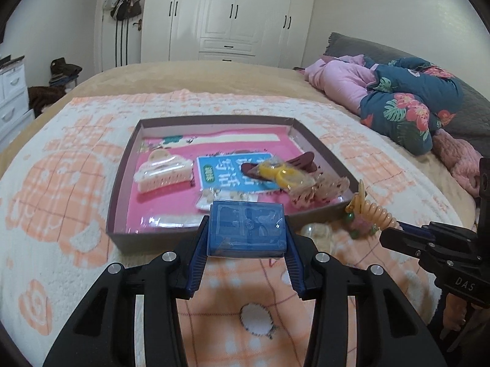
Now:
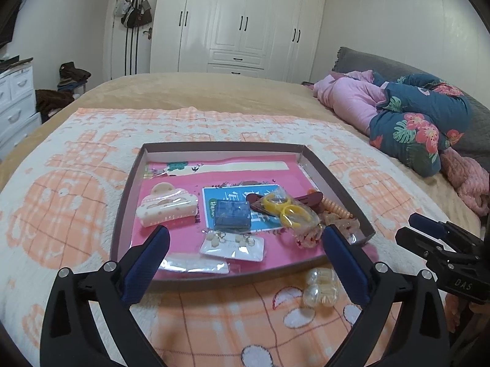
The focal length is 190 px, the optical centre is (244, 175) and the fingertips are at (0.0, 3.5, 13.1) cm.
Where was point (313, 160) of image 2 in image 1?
[303, 132]
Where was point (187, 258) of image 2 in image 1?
[183, 215]
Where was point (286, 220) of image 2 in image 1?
[282, 180]
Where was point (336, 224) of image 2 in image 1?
[326, 184]
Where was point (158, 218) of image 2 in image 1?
[155, 184]
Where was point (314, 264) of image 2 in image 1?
[308, 219]
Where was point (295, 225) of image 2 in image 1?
[290, 185]
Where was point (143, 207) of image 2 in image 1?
[140, 173]
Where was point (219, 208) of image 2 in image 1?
[213, 173]
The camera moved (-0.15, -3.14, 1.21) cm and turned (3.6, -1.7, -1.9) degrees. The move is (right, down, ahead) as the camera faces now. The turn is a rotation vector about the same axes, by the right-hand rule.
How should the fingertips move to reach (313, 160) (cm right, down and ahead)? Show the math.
In image 1: (303, 132)
Lens distortion: too large to triangulate
Estimated depth ≈ 34.1 cm
Right of the camera ≈ 12.9 cm
Down from the camera ≈ -2.9 cm
From the fingertips = (right, down, depth) - fingertips = (12.9, -2.9, 34.1) - (0.0, 3.5, 13.1) = (12.9, -6.4, 21.0) cm
Would the fingertips close on that exact spot? no
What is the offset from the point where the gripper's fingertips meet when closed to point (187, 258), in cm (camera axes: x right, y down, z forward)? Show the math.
In image 1: (183, 215)
Lens distortion: too large to triangulate
Estimated depth ≈ 16.7 cm
Right of the camera ≈ -5.6 cm
Down from the camera ≈ 8.1 cm
From the fingertips = (right, down, depth) - fingertips = (-5.6, 8.1, 16.7) - (0.0, 3.5, 13.1) = (-5.6, 4.6, 3.6) cm
Would the fingertips close on that exact spot? no
